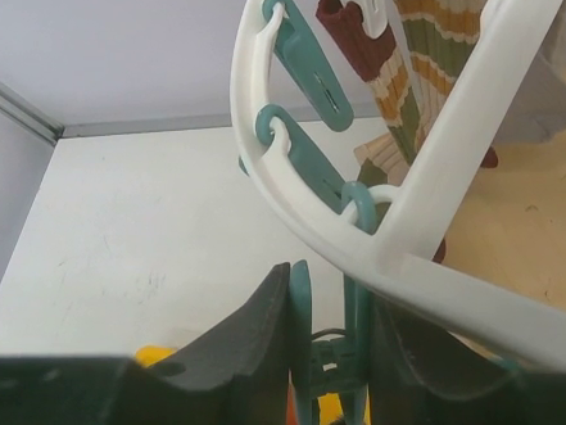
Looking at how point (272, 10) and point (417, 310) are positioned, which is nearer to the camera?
point (417, 310)

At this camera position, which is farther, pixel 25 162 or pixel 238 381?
pixel 25 162

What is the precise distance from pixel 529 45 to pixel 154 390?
12.7 centimetres

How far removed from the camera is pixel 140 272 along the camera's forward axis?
680 millimetres

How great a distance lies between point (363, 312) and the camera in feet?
0.408

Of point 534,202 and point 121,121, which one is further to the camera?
point 121,121

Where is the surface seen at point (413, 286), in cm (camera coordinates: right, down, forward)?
(3.1, 1.7, 11.5)

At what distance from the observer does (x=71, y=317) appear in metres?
0.694

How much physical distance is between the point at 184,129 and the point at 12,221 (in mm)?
333

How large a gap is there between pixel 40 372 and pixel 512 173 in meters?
0.566

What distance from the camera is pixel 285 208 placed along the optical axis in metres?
0.132

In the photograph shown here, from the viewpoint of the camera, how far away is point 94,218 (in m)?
0.762

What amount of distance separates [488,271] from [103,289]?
49.4 cm

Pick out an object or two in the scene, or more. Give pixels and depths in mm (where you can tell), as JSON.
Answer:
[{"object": "brown striped sock", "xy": [415, 48]}, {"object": "teal clothespin", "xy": [331, 358], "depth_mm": 130}]

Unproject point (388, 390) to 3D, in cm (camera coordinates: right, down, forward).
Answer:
(1.8, 3.0, 8.3)

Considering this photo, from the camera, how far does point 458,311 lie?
0.111 meters

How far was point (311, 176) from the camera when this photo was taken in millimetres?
147

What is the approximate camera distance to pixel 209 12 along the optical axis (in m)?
0.587
